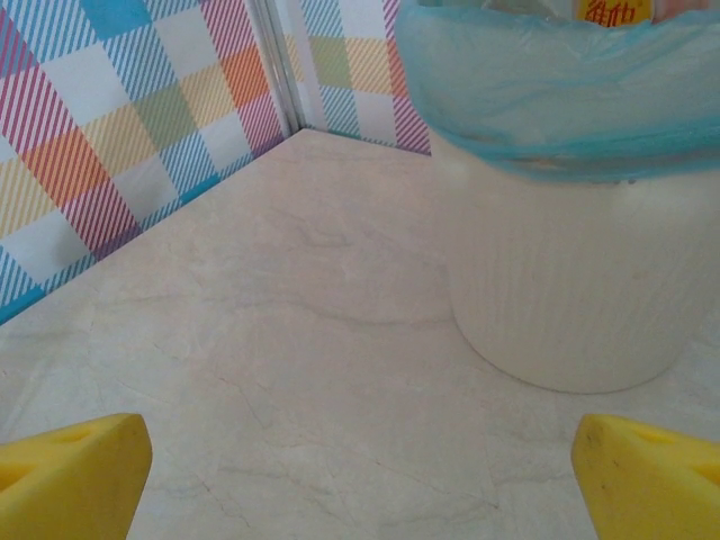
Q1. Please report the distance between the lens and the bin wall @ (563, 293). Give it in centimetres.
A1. 29.7

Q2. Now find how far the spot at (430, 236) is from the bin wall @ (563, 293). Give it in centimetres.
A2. 28.4

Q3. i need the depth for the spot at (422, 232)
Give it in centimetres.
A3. 57.9

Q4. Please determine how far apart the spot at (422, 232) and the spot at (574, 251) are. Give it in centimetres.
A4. 31.9

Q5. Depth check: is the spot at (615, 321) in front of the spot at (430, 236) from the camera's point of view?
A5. Yes.

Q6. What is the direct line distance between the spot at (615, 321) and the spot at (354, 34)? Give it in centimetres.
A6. 60.6

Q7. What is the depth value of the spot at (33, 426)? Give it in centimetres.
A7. 45.6

